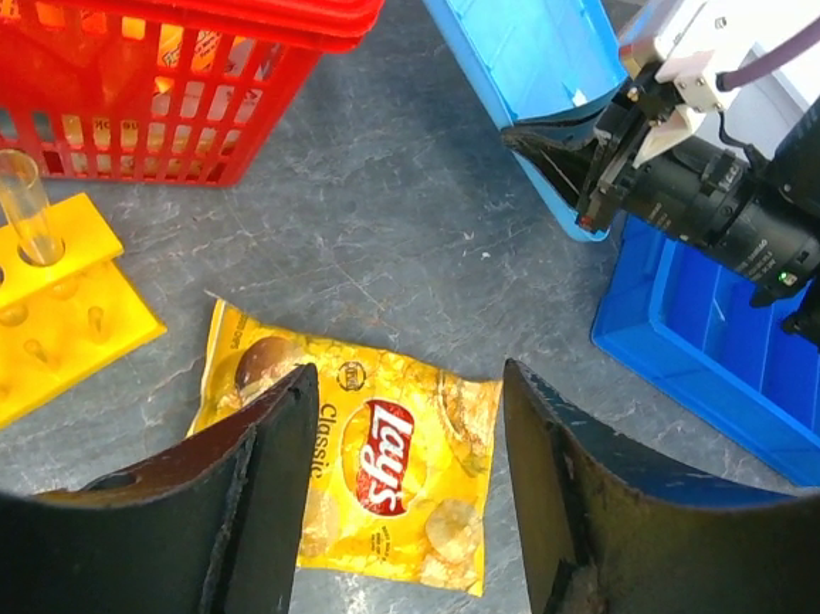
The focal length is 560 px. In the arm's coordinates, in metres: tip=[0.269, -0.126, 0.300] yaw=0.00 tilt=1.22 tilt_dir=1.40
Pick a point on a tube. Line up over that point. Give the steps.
Tube: pixel (17, 204)
Where the gripper would land: (251, 447)
Offset right in the image: about -0.126 m
Offset up in the image: about 0.084 m
Image right, in the arm's axes = (cos(yaw), sin(yaw)) = (cos(0.00), sin(0.00)) = (1.000, 0.000)
Image up, in the arm's axes = (-sin(yaw), cos(yaw)) = (0.000, 1.000)
Move = offset right * image right + offset up * image up = -0.126 * (1.000, 0.000) + 0.084 * (0.000, 1.000) = (-0.126, 0.084) m
Goal = tip + move = (0.269, -0.126) + (-0.126, 0.084) = (0.143, -0.042) m
Distance to move = sqrt((-0.126)^2 + 0.084^2) = 0.151 m
Lined up before moving (within 0.02 m)? 0.151 >= 0.02, so no
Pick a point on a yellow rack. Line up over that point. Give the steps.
Yellow rack: pixel (40, 316)
Where the gripper would land: (251, 447)
Offset right in the image: about -0.142 m
Offset up in the image: about 0.078 m
Image right, in the arm's axes = (cos(yaw), sin(yaw)) = (cos(0.00), sin(0.00)) = (1.000, 0.000)
Image up, in the arm's axes = (-sin(yaw), cos(yaw)) = (0.000, 1.000)
Move = offset right * image right + offset up * image up = -0.142 * (1.000, 0.000) + 0.078 * (0.000, 1.000) = (-0.142, 0.078) m
Goal = tip + move = (0.269, -0.126) + (-0.142, 0.078) = (0.127, -0.048) m
Distance to move = sqrt((-0.142)^2 + 0.078^2) = 0.162 m
Lined up before moving (within 0.02 m)? 0.162 >= 0.02, so no
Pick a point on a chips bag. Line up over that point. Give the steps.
Chips bag: pixel (366, 481)
Where the gripper would land: (251, 447)
Offset right in the image: about 0.083 m
Offset up in the image: about -0.023 m
Image right, in the arm's axes = (cos(yaw), sin(yaw)) = (cos(0.00), sin(0.00)) = (1.000, 0.000)
Image up, in the arm's axes = (-sin(yaw), cos(yaw)) = (0.000, 1.000)
Move = offset right * image right + offset up * image up = 0.083 * (1.000, 0.000) + (-0.023) * (0.000, 1.000) = (0.083, -0.023) m
Goal = tip + move = (0.269, -0.126) + (0.083, -0.023) = (0.352, -0.149) m
Distance to move = sqrt(0.083^2 + (-0.023)^2) = 0.086 m
Lined up before moving (within 0.02 m)? 0.086 >= 0.02, so no
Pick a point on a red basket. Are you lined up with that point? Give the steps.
Red basket: pixel (169, 90)
Where the gripper would land: (251, 447)
Offset right in the image: about -0.079 m
Offset up in the image: about 0.173 m
Image right, in the arm's axes = (cos(yaw), sin(yaw)) = (cos(0.00), sin(0.00)) = (1.000, 0.000)
Image up, in the arm's axes = (-sin(yaw), cos(yaw)) = (0.000, 1.000)
Move = offset right * image right + offset up * image up = -0.079 * (1.000, 0.000) + 0.173 * (0.000, 1.000) = (-0.079, 0.173) m
Goal = tip + move = (0.269, -0.126) + (-0.079, 0.173) = (0.190, 0.047) m
Distance to move = sqrt((-0.079)^2 + 0.173^2) = 0.190 m
Lined up (within 0.02 m)? 0.190 >= 0.02, so no
